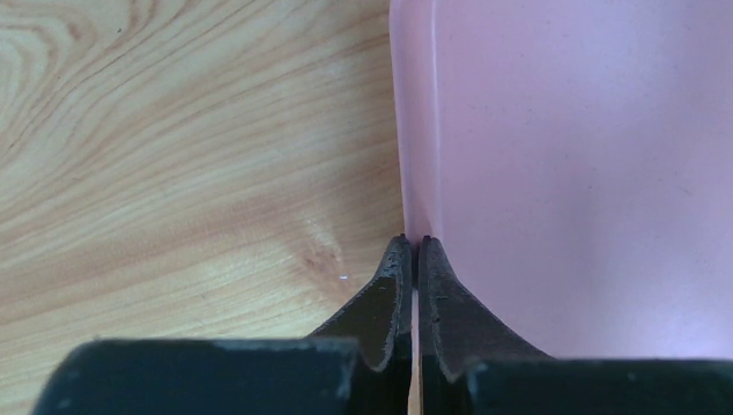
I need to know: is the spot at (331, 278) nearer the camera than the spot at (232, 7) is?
nope
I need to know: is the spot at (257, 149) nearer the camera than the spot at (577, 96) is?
nope
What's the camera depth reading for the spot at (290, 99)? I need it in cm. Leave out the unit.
14.1
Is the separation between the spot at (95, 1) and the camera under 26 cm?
yep
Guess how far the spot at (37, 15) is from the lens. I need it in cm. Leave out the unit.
14.1
